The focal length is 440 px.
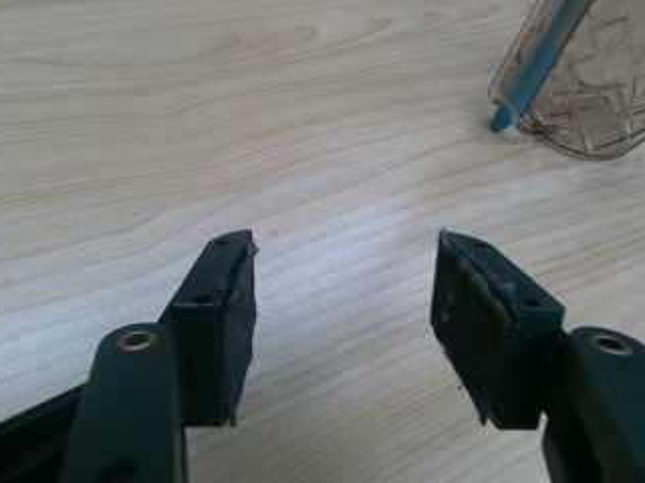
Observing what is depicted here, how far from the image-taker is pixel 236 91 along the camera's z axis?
194 millimetres

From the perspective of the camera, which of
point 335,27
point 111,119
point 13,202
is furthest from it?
point 335,27

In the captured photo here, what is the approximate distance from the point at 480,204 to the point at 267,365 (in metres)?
0.11

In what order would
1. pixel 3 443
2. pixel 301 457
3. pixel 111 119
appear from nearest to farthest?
pixel 3 443, pixel 301 457, pixel 111 119

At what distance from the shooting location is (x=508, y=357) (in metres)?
0.07

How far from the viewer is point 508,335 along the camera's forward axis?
7.4 cm

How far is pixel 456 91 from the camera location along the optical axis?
22.8cm

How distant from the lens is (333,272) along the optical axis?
0.15 metres

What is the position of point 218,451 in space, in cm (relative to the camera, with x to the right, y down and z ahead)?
(-2.8, 5.7, 11.7)

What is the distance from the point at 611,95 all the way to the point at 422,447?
0.17m

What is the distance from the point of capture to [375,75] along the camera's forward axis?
0.22 meters

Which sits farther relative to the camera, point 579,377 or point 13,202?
point 13,202

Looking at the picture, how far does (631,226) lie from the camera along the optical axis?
200 millimetres

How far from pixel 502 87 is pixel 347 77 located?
71mm

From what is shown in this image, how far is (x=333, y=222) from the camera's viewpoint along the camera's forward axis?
0.545 ft

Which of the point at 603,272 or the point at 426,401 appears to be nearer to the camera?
the point at 426,401

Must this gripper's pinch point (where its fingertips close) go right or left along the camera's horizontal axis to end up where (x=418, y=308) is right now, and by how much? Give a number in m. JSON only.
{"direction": "right", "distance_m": 0.028}

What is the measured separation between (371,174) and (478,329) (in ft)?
0.36

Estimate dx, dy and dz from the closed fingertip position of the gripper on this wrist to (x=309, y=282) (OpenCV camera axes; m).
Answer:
(-0.010, 0.008, 0.037)

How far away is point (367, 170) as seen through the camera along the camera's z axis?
0.18 metres

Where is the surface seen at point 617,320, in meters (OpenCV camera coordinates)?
(0.111, 0.030, 0.169)

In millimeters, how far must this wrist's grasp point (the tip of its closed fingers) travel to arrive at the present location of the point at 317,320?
37

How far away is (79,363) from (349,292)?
8.6 cm

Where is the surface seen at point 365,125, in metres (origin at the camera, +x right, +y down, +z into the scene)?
(0.020, -0.053, 0.199)

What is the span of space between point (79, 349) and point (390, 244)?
0.11 m

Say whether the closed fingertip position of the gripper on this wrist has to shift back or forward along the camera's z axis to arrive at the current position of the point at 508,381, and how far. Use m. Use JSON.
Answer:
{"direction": "back", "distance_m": 0.038}

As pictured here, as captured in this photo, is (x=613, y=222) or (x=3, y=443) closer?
(x=3, y=443)
